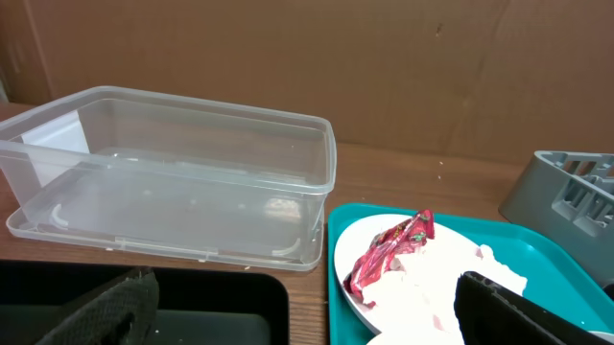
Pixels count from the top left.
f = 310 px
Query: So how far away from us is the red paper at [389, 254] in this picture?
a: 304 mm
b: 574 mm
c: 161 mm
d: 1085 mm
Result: a
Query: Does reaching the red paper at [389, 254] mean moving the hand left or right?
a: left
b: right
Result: b
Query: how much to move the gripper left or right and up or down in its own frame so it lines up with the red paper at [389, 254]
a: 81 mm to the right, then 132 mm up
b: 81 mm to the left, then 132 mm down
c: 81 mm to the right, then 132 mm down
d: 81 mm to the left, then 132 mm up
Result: c
